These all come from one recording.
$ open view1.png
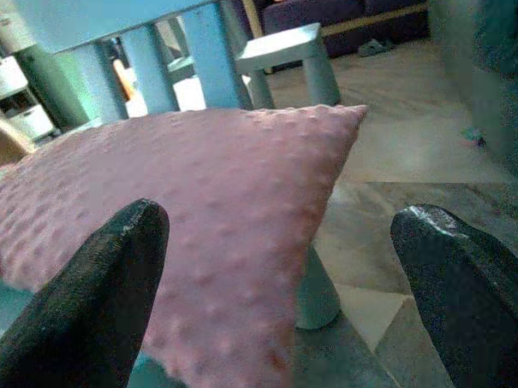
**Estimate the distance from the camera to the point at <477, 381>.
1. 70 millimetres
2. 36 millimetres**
1.

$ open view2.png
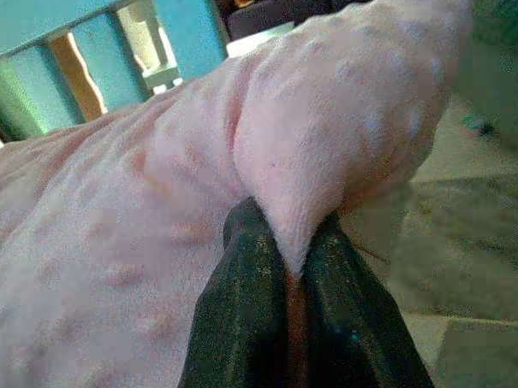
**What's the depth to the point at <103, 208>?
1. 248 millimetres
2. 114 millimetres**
2.

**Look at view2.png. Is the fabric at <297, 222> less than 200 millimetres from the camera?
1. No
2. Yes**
2.

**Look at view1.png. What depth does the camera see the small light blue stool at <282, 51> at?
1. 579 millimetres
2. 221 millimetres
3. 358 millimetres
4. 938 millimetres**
4.

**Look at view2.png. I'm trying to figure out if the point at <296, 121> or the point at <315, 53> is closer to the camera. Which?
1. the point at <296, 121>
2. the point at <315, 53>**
1.

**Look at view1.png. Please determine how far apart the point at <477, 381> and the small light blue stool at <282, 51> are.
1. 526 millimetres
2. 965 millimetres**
2.

